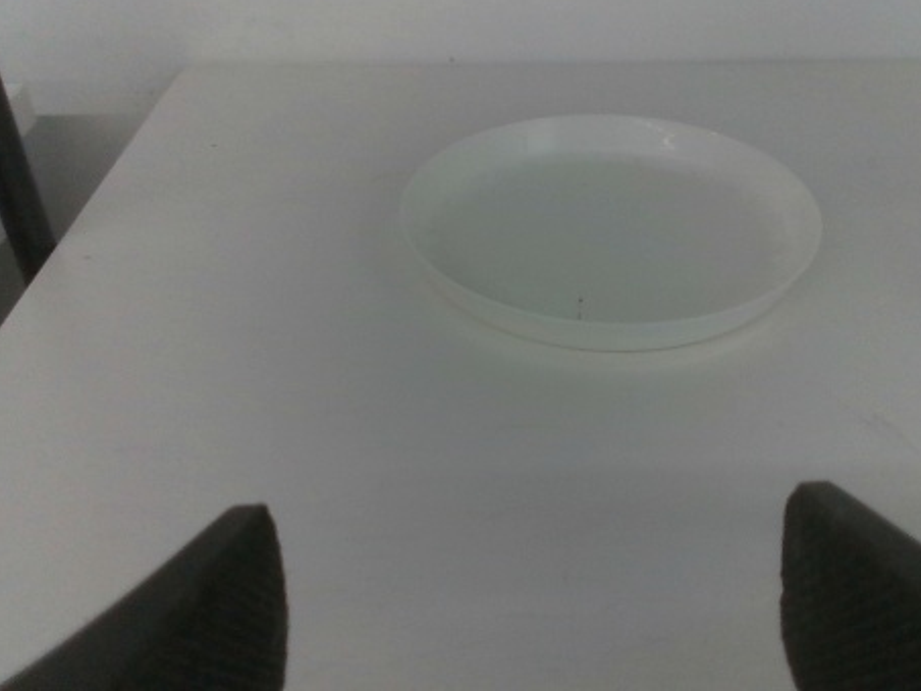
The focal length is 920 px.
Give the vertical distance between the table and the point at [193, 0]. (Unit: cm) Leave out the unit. 4.1
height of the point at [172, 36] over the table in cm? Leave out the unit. 1.9
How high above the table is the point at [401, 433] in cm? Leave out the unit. 0.0
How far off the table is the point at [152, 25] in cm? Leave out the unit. 2.5
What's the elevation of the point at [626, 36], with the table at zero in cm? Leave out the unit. 1.8
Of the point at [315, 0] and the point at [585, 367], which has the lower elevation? point at [585, 367]
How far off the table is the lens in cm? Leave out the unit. 21.6
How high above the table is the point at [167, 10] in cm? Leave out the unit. 3.5
